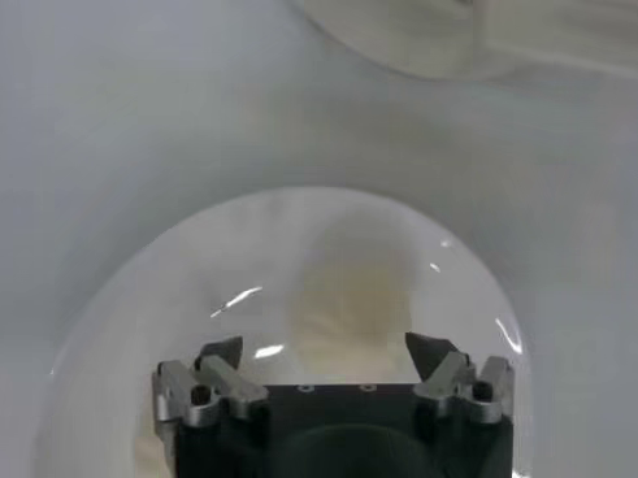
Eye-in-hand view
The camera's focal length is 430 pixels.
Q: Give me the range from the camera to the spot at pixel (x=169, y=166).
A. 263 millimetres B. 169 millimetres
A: A. 263 millimetres
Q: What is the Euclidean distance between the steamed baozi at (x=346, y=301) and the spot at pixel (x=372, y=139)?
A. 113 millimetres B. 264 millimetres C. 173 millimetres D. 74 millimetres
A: A. 113 millimetres
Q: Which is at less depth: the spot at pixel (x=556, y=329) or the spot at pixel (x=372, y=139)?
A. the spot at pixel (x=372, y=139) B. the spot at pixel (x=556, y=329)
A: A. the spot at pixel (x=372, y=139)
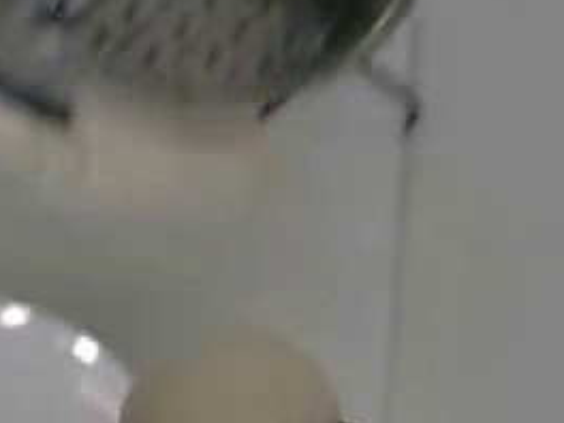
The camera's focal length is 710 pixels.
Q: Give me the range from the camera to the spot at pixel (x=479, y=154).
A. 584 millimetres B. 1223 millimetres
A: A. 584 millimetres
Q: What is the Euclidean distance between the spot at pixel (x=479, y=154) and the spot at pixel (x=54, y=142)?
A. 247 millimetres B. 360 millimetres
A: B. 360 millimetres
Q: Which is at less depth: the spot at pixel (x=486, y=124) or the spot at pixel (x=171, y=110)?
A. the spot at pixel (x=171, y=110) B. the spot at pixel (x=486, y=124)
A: A. the spot at pixel (x=171, y=110)
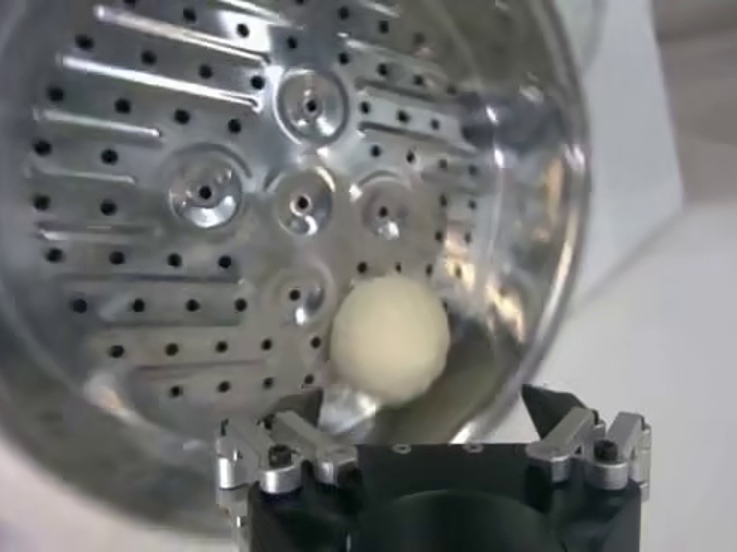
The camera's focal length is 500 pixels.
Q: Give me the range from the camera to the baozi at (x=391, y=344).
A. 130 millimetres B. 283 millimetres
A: B. 283 millimetres
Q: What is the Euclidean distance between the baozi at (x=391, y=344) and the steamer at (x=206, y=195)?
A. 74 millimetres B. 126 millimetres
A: B. 126 millimetres
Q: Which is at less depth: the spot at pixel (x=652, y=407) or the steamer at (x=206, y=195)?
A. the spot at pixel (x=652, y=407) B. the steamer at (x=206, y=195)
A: B. the steamer at (x=206, y=195)
